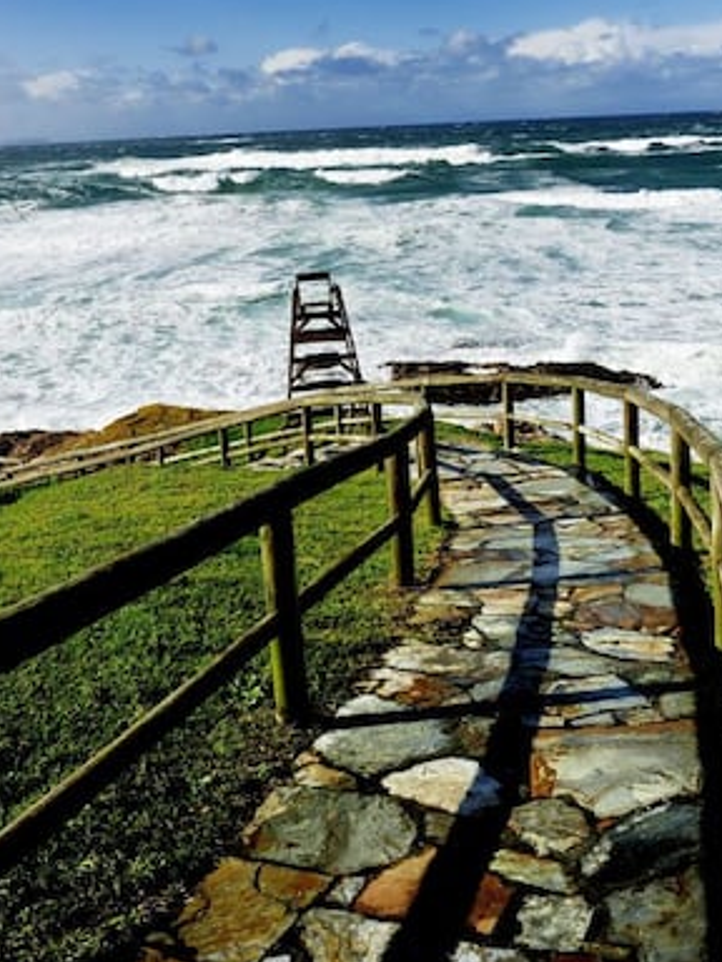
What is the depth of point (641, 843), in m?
3.33
